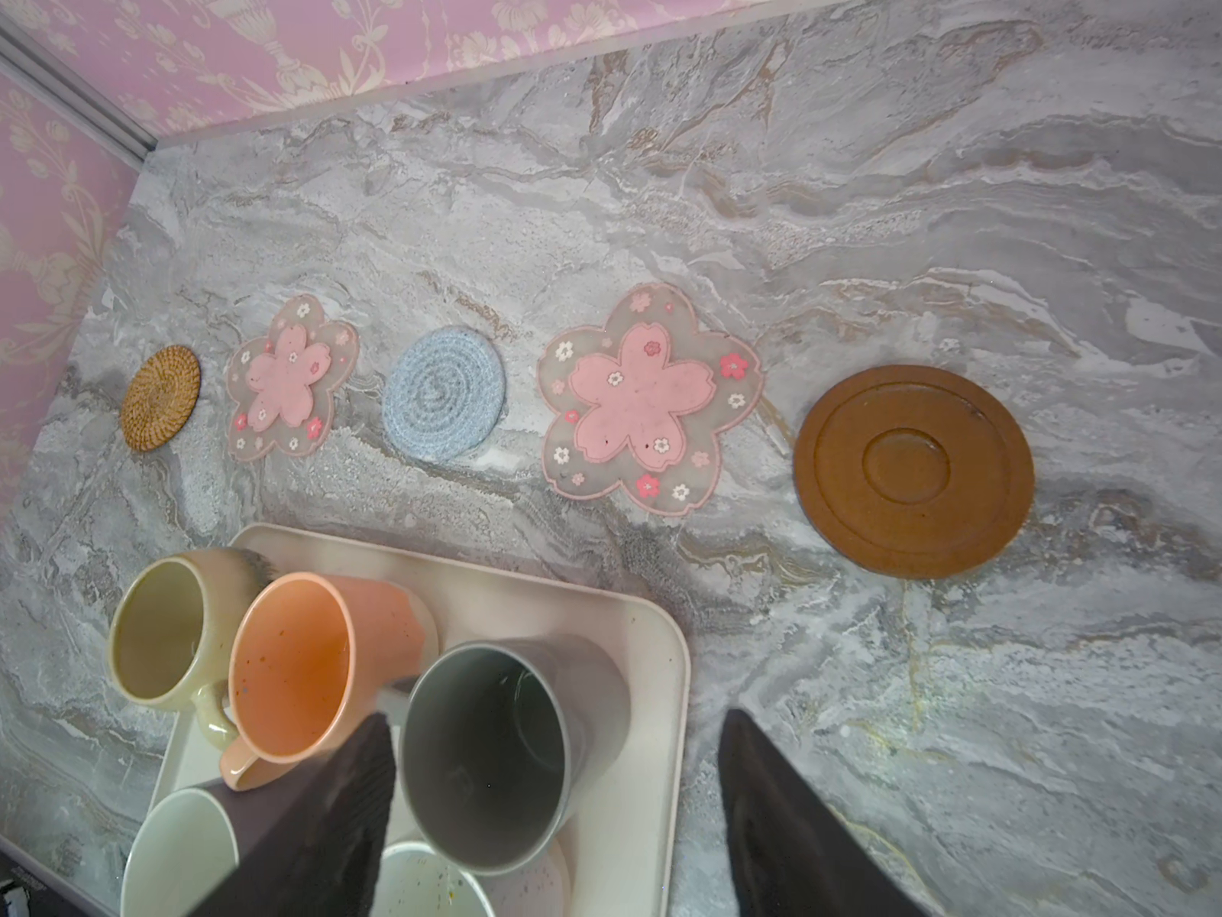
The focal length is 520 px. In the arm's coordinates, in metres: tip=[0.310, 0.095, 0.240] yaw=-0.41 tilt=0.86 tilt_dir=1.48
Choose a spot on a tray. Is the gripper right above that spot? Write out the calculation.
Tray: pixel (488, 603)
Where the gripper would land: (680, 671)
Offset right in the image ≈ -0.124 m
Offset up in the image ≈ 0.039 m
Image right, in the arm's axes = (cos(yaw), sin(yaw)) = (cos(-0.41), sin(-0.41)) = (0.917, -0.399)
Image up, in the arm's axes = (-sin(yaw), cos(yaw)) = (0.399, 0.917)
Move = offset right × image right + offset up × image up = -0.124 × (0.917, -0.399) + 0.039 × (0.399, 0.917) = (-0.098, 0.085) m
Goal = tip + move = (0.310, 0.095) + (-0.098, 0.085) = (0.212, 0.180) m
Length of the move = √((-0.098)² + 0.085²) = 0.130 m
Lined up (within 0.02 m)? 0.130 ≥ 0.02, so no
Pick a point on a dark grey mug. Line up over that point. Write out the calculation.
Dark grey mug: pixel (513, 717)
Where the gripper would land: (680, 671)
Offset right in the image ≈ -0.099 m
Offset up in the image ≈ -0.025 m
Image right, in the arm's axes = (cos(yaw), sin(yaw)) = (cos(-0.41), sin(-0.41)) = (0.917, -0.399)
Image up, in the arm's axes = (-sin(yaw), cos(yaw)) = (0.399, 0.917)
Move = offset right × image right + offset up × image up = -0.099 × (0.917, -0.399) + (-0.025) × (0.399, 0.917) = (-0.101, 0.017) m
Goal = tip + move = (0.310, 0.095) + (-0.101, 0.017) = (0.209, 0.112) m
Length of the move = √((-0.101)² + 0.017²) = 0.102 m
Lined up already (within 0.02 m)? 0.102 ≥ 0.02, so no
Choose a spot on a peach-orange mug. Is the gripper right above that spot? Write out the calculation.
Peach-orange mug: pixel (330, 635)
Where the gripper would land: (680, 671)
Offset right in the image ≈ -0.234 m
Offset up in the image ≈ 0.021 m
Image right, in the arm's axes = (cos(yaw), sin(yaw)) = (cos(-0.41), sin(-0.41)) = (0.917, -0.399)
Image up, in the arm's axes = (-sin(yaw), cos(yaw)) = (0.399, 0.917)
Move = offset right × image right + offset up × image up = -0.234 × (0.917, -0.399) + 0.021 × (0.399, 0.917) = (-0.206, 0.113) m
Goal = tip + move = (0.310, 0.095) + (-0.206, 0.113) = (0.104, 0.208) m
Length of the move = √((-0.206)² + 0.113²) = 0.235 m
Lined up (within 0.02 m)? 0.235 ≥ 0.02, so no
